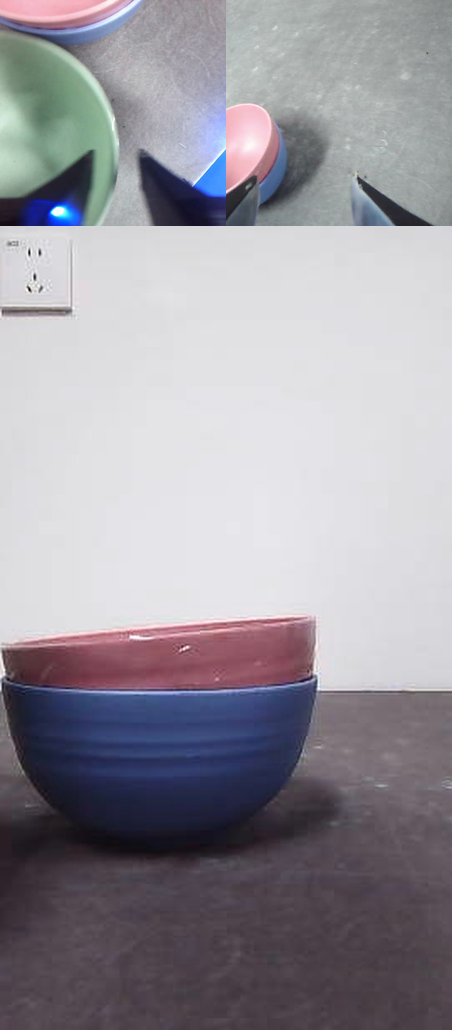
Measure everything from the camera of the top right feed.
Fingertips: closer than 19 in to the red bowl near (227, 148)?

yes

